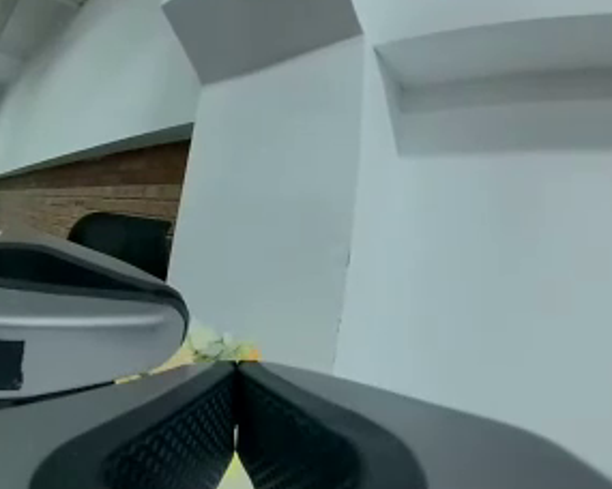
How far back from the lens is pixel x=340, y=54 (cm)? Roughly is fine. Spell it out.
Fifty-one centimetres
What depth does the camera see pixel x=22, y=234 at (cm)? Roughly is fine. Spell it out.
Twelve centimetres
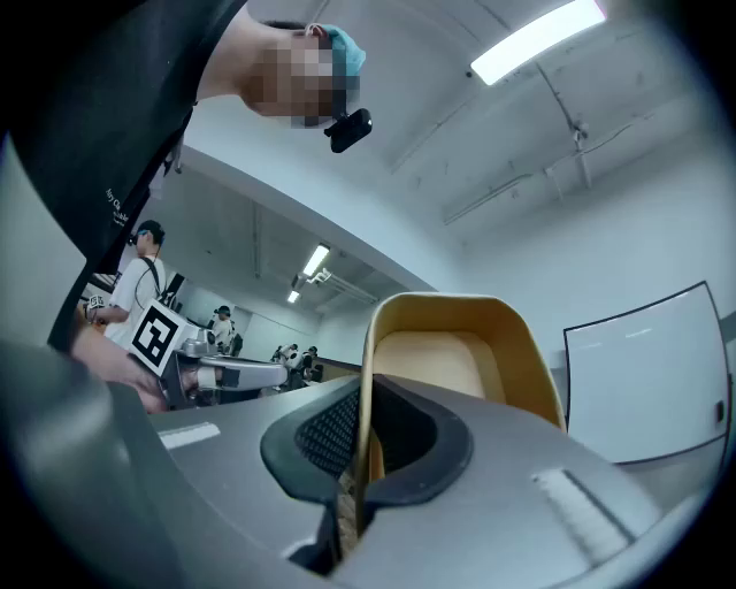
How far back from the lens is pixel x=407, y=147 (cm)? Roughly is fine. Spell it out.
One hundred forty-two centimetres
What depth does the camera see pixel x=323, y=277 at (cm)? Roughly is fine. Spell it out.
Three hundred twenty-nine centimetres
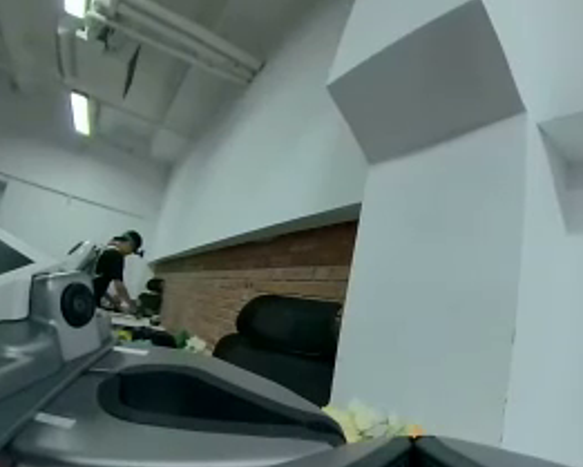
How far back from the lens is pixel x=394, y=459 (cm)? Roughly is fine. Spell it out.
Eight centimetres
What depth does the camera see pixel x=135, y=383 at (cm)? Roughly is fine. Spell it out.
Thirteen centimetres
